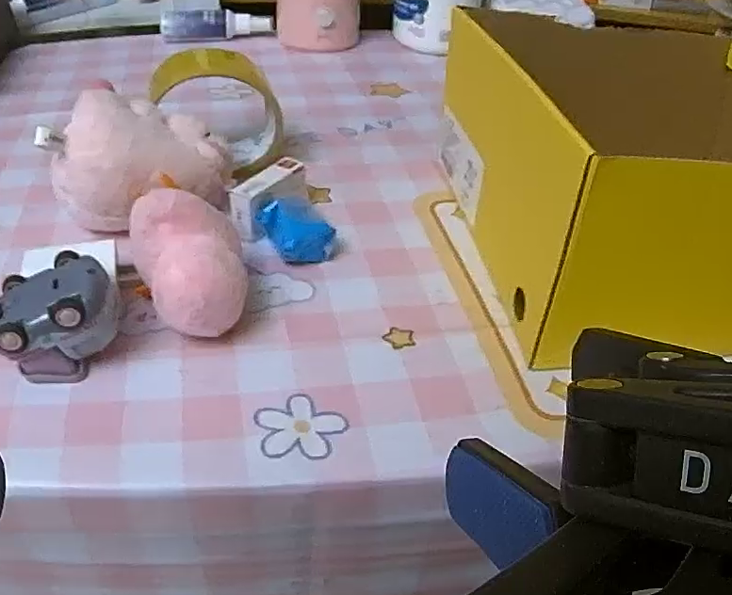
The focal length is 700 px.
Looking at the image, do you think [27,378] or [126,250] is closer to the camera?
[27,378]

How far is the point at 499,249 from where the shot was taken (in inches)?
15.47

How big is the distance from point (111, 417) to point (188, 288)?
70 mm

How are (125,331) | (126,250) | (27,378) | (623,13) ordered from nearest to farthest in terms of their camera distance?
1. (27,378)
2. (125,331)
3. (126,250)
4. (623,13)

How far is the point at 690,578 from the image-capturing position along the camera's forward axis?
2.93 inches

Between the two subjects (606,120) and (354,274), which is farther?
(606,120)

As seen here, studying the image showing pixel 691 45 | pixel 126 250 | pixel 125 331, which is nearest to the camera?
pixel 125 331

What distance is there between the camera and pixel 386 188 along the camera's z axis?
48.7 centimetres

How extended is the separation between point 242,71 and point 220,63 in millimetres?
15

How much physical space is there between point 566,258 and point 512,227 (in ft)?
0.212

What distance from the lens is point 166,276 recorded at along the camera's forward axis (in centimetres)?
32.3

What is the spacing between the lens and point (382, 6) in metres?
0.791

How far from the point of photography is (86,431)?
0.294 m

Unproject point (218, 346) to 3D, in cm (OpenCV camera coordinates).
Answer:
(-7.4, 2.5, 34.8)

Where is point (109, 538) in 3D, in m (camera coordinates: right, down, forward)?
(-0.110, 0.109, 0.285)

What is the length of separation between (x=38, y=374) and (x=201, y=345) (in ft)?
0.273

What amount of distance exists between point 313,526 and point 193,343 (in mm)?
113

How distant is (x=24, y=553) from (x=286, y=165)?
27.7 centimetres

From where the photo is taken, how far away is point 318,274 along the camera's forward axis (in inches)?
15.81

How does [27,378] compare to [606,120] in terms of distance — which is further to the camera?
[606,120]

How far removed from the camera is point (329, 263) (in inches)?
16.20

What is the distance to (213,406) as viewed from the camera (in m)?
0.317

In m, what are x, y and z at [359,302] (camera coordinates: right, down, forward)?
(-0.004, 0.003, 0.386)
